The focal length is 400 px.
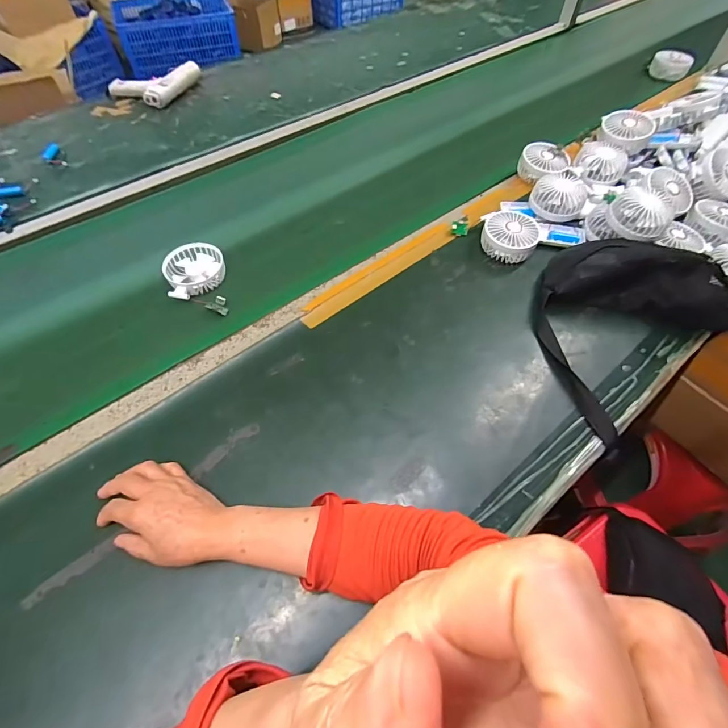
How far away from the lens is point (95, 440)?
0.476 m

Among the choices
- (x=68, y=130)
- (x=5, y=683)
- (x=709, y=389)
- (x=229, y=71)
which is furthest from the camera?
(x=229, y=71)

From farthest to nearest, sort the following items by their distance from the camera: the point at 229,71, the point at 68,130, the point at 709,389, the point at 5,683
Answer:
the point at 229,71 → the point at 68,130 → the point at 709,389 → the point at 5,683

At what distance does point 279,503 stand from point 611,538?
55.4cm

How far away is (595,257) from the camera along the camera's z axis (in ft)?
1.803

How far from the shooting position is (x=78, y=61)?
187.2cm

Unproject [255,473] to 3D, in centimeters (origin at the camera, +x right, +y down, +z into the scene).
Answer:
(-12.7, 12.7, 46.2)

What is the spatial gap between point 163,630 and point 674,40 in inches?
62.17

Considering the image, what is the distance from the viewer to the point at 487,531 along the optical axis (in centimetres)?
34.8

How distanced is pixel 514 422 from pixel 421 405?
0.385 feet

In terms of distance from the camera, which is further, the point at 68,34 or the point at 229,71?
the point at 68,34

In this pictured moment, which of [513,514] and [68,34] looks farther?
[68,34]

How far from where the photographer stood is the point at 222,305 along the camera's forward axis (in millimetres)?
585

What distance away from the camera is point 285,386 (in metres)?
0.519

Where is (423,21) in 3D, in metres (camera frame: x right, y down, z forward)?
(0.168, -0.967, 1.122)

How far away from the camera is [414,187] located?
730 millimetres

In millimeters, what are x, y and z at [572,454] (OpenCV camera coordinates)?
(251, 109, 479)

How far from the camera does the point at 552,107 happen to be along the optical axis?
92.4 cm

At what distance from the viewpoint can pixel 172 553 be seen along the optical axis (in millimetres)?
379

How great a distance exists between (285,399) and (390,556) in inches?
9.17

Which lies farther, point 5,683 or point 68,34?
point 68,34

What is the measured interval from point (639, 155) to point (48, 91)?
1.400m

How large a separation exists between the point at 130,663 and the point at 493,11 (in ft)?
5.394
